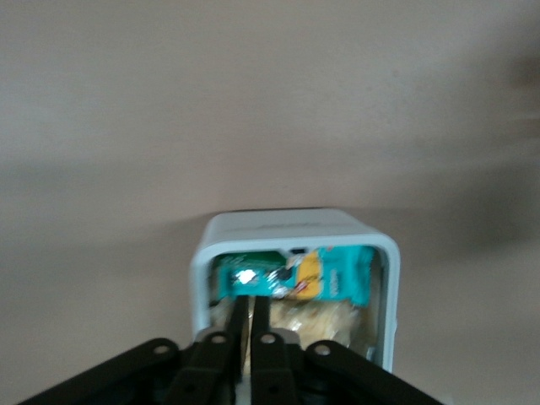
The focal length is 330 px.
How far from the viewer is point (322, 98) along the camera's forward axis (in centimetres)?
31.9

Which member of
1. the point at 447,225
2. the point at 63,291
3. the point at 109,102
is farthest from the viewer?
the point at 447,225

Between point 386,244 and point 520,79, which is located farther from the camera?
point 520,79

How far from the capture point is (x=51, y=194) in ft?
1.02

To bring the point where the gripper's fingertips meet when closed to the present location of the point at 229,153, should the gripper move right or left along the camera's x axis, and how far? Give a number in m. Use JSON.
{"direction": "left", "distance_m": 0.031}

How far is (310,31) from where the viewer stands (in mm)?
305

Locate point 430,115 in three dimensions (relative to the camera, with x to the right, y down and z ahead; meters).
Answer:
(0.162, -0.093, 0.334)

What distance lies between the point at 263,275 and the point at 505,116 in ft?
1.02

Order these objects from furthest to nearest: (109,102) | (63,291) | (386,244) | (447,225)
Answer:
(447,225)
(63,291)
(109,102)
(386,244)

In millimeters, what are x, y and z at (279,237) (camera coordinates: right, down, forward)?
(5, 21, 221)

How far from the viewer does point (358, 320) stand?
25.7 cm

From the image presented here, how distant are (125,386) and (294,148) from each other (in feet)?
0.86

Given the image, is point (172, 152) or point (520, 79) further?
point (520, 79)

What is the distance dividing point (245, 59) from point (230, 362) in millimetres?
272

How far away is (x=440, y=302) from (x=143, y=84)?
0.40 metres

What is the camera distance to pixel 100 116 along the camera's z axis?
301mm

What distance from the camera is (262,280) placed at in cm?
23.6

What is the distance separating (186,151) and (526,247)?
1.308 ft

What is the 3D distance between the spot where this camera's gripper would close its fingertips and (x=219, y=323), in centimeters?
7.2

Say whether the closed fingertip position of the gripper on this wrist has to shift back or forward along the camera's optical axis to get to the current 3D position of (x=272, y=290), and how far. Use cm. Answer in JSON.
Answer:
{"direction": "forward", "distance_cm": 7.3}

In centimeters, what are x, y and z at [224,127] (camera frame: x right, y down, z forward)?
(-4.6, -7.5, 31.5)

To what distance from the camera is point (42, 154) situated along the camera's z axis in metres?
0.30

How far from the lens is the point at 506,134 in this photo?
34.7 cm

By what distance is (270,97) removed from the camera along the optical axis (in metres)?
0.31

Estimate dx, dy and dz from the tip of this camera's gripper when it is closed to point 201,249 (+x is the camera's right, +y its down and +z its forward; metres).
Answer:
(-0.036, -0.034, 0.049)

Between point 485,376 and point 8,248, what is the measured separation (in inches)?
22.27
